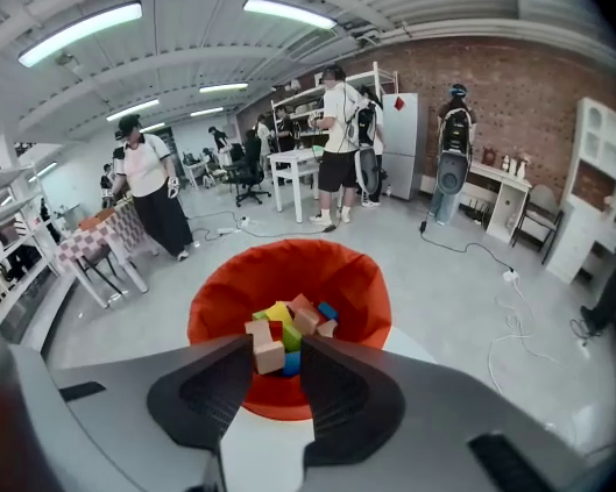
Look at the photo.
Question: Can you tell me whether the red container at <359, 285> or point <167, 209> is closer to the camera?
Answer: red container at <359, 285>

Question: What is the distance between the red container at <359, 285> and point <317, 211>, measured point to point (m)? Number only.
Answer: 2.19

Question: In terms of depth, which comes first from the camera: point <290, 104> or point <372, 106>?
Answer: point <372, 106>

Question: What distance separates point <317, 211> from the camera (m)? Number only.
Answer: 2.30

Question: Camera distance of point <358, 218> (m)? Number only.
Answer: 2.09

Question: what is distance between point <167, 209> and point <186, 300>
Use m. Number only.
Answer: 0.91

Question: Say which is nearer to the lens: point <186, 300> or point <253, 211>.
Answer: point <186, 300>

